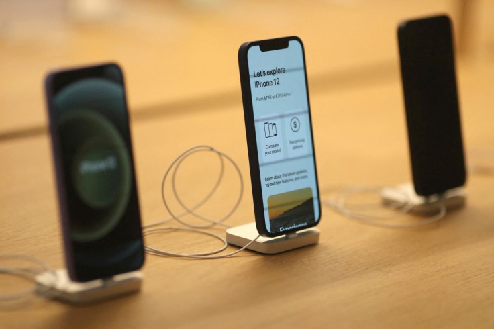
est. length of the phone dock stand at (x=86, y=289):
7.2 cm
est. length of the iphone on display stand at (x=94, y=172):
14.3 cm
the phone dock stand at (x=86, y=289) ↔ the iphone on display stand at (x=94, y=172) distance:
8.2 cm
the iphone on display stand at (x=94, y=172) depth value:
71.1 cm
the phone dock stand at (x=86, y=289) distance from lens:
72.7 cm
